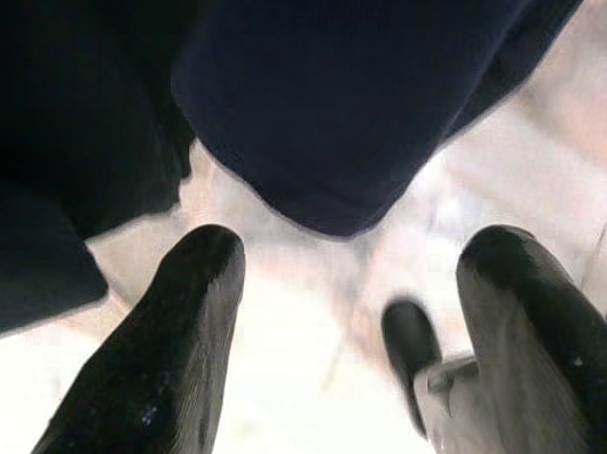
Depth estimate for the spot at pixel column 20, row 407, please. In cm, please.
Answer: 62.6 centimeters, roughly.
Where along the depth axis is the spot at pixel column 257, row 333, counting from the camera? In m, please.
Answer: The spot at pixel column 257, row 333 sits about 0.620 meters away.
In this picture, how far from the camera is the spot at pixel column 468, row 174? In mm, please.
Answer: Roughly 624 millimeters from the viewpoint.
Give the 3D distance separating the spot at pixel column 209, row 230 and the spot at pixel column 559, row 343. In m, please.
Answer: approx 0.068 meters
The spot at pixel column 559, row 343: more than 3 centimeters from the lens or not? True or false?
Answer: True
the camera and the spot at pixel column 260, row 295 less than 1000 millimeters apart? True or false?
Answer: True
